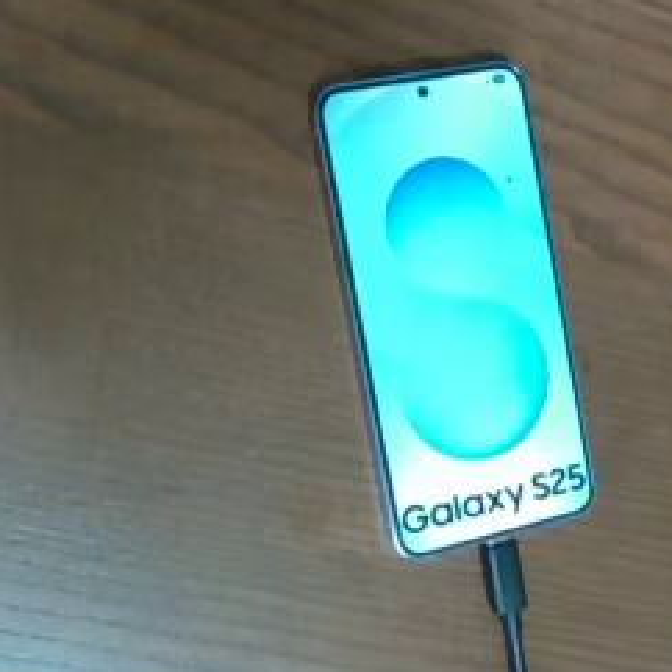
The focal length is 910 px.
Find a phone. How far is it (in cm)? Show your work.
Position in the image: (426, 134)
Edge pixels: (413, 70), (496, 535)
Size in pixels = √((496 - 413)² + (535 - 70)²) = 472 px
True size ≈ 14.5 cm
Depth = focal length · true size / size in pixels = 910 · 14.5 / 472 = 28.0 cm
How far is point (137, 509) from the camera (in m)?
0.263
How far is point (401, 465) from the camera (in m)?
0.275
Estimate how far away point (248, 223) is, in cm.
26.9
